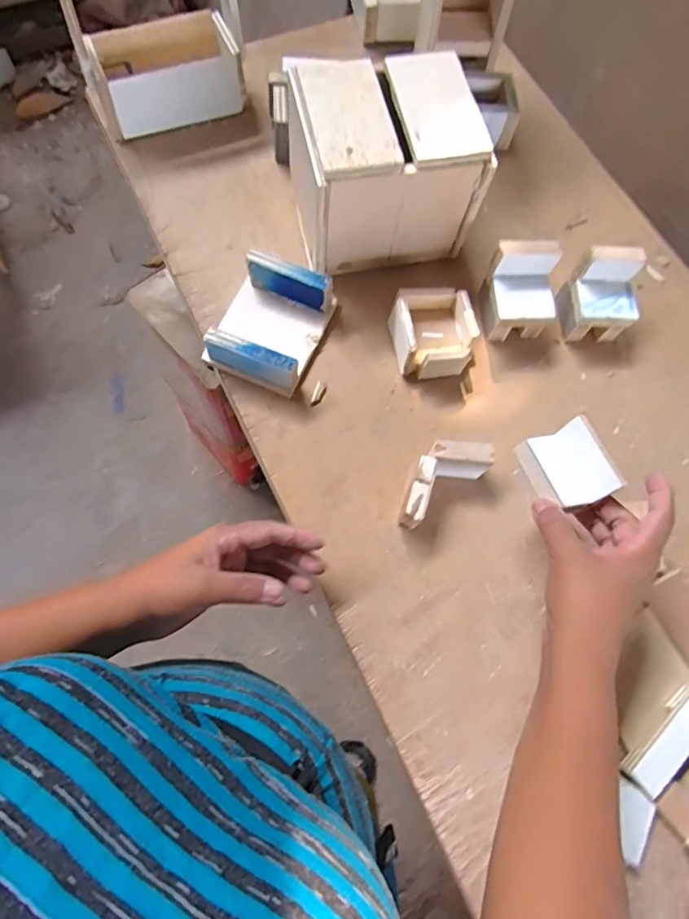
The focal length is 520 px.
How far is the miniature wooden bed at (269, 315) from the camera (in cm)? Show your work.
Edge pixels: (296, 265), (244, 379)
Actual size ≈ 12.3 cm
Apparent size = sqrt((296 - 244)^2 + (379 - 265)^2) = 125 px
Depth = focal length * actual size / apparent size = 520 * 12.3 / 125 = 51.2 cm
